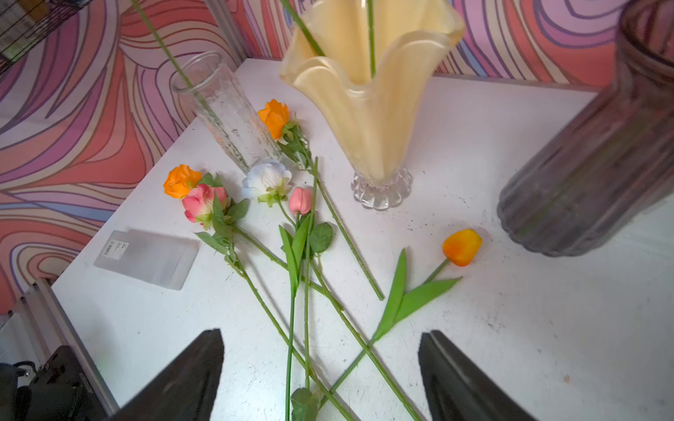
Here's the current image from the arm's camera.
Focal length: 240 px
> For a two-finger grasp, how wide is the white flower at pixel [268, 179]? In centimeters, please. Answer in JSON.
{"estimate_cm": 7.0}
> Compared to 2.4 cm, is the orange tulip at pixel [462, 244] wider? Answer in JSON.
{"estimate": true}
> Range to the pink tulip at pixel [300, 198]? In centimeters, please. Answer in JSON.
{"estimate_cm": 37.9}
> Distance of the white flower at pixel [268, 179] relative to the pink tulip at pixel [300, 198]? In centimeters, please. Answer in JSON.
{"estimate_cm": 6.1}
> I'm trying to tell which is farther from the camera, the orange tulip at pixel [462, 244] or the white flower at pixel [268, 179]. Answer in JSON.
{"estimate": "white flower"}
